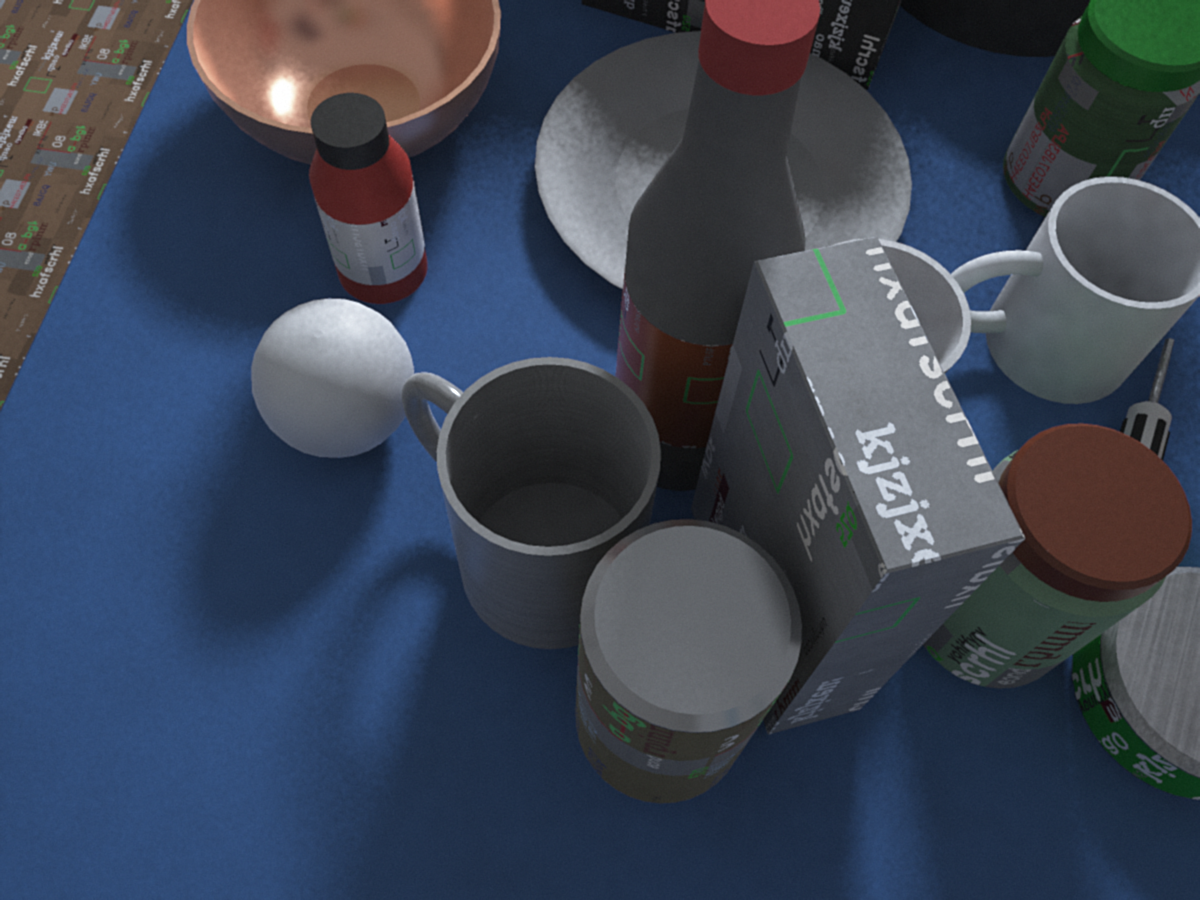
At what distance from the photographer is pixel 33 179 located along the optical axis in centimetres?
137.1

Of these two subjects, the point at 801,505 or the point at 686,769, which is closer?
the point at 801,505

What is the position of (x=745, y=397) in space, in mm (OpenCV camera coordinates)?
(48, -17, 353)

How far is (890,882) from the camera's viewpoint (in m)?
0.399

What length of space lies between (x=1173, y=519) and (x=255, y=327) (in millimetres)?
388

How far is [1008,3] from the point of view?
0.577 metres

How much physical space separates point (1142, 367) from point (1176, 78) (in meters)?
0.130

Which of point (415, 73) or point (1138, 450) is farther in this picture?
point (415, 73)

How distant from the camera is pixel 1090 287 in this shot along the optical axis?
436mm

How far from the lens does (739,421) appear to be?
366 millimetres

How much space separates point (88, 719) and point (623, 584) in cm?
23.6

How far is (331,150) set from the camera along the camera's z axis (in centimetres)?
43.3

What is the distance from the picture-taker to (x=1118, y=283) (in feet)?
1.665

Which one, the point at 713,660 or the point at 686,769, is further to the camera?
the point at 686,769

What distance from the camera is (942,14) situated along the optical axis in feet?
1.975

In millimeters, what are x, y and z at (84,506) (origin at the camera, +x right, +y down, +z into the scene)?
(-220, 24, 459)

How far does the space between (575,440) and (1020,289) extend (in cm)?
21.2
